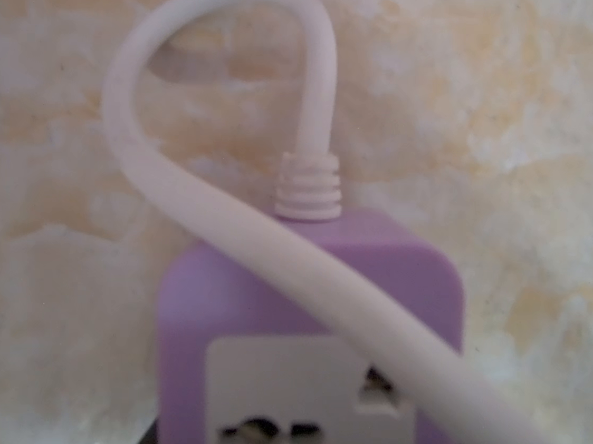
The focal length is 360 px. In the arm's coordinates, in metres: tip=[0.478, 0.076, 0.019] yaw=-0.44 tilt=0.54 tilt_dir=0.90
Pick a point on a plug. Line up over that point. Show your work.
Plug: pixel (242, 372)
Going straight down, the gripper lands at: (302, 395)
Gap right in the image ≈ -0.015 m
Gap up in the image ≈ 0.022 m
Image right, in the arm's axes = (cos(yaw), sin(yaw)) = (cos(-0.44), sin(-0.44)) = (0.905, -0.426)
Image up, in the arm's axes = (-sin(yaw), cos(yaw)) = (0.426, 0.905)
Move = gap right × image right + gap up × image up = -0.015 × (0.905, -0.426) + 0.022 × (0.426, 0.905) = (-0.004, 0.026) m
Target = tip + move = (0.478, 0.076) + (-0.004, 0.026) = (0.474, 0.102) m
Length of the move = √((-0.004)² + 0.026²) = 0.026 m
Lined up to begin with (within 0.02 m)? 0.026 ≥ 0.02, so no
